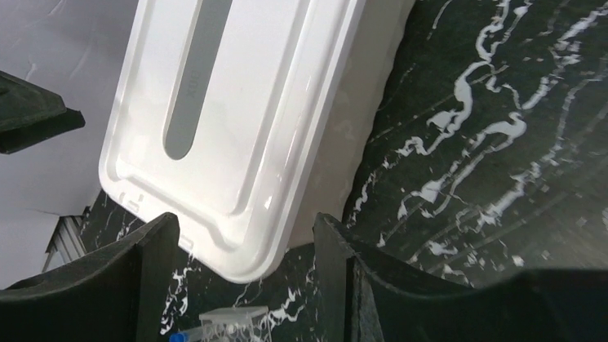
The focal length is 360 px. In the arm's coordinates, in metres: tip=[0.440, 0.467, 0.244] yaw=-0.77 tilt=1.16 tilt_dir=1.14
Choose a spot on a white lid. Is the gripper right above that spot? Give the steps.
White lid: at (229, 183)
Spot straight below the gripper: (396, 227)
Offset right in the image ≈ -0.060 m
Offset up in the image ≈ 0.028 m
Image right, in the arm's axes = (cos(yaw), sin(yaw)) = (cos(-0.77), sin(-0.77)) = (0.718, -0.696)
Image up, in the arm's axes = (-sin(yaw), cos(yaw)) = (0.696, 0.718)
Move = offset right × image right + offset up × image up = -0.060 × (0.718, -0.696) + 0.028 × (0.696, 0.718) = (-0.024, 0.062) m
New position = tip + move = (0.440, 0.467) + (-0.024, 0.062) = (0.416, 0.529) m
Length of the move = √((-0.024)² + 0.062²) = 0.066 m
Lined up (within 0.02 m)? 0.066 ≥ 0.02, so no
